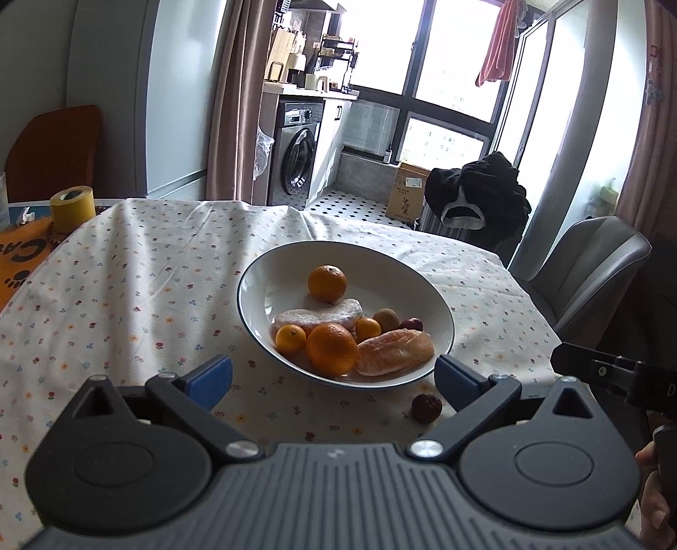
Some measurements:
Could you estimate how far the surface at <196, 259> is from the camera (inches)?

~13.9 in

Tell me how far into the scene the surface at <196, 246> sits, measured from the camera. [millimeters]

~376 mm

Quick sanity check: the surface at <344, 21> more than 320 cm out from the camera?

no

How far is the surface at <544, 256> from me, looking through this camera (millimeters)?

~1099 mm

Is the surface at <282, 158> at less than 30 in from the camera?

no

